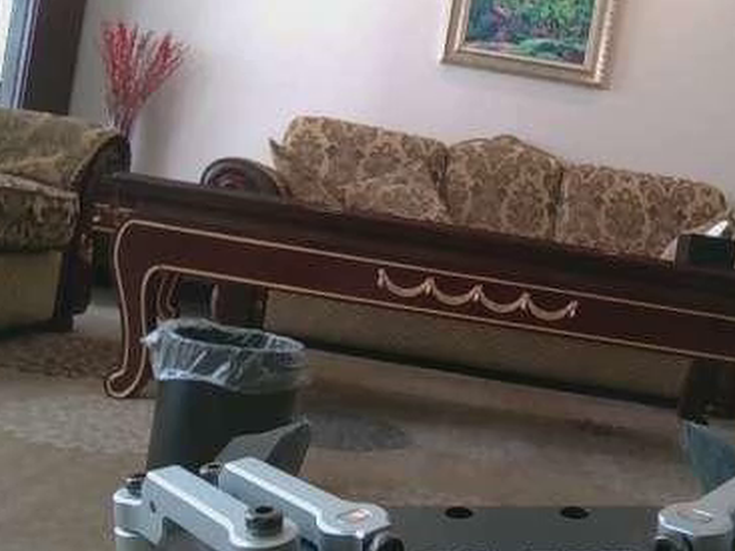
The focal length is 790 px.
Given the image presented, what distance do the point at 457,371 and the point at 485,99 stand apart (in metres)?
1.507

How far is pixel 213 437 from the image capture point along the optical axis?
115.8cm

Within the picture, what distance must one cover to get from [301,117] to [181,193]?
1.954 metres

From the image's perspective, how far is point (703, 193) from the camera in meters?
3.375

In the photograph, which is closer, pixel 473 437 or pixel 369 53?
pixel 473 437

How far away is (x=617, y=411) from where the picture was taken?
8.608ft

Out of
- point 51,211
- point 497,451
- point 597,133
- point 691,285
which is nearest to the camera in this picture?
point 691,285

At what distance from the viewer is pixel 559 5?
3.713 m

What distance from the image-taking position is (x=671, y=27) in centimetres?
365.8

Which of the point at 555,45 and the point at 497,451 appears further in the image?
the point at 555,45

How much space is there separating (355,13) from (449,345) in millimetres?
1845

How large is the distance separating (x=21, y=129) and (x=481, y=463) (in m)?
1.767

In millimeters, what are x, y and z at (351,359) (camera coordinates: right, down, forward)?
(-52, 306, 2909)

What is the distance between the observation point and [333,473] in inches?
59.58

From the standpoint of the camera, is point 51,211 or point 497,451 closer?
point 497,451

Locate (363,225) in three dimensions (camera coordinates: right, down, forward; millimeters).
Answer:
(-5, -109, 1712)

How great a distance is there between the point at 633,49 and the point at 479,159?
98.7 centimetres

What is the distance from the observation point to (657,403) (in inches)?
111.44

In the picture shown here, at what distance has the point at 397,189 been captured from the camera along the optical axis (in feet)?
11.040

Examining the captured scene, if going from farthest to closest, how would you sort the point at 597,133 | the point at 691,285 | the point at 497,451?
1. the point at 597,133
2. the point at 497,451
3. the point at 691,285

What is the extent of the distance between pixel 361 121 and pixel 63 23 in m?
1.461

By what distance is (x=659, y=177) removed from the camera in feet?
11.227

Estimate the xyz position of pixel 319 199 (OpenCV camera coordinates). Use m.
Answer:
(-0.178, -0.295, 3.064)
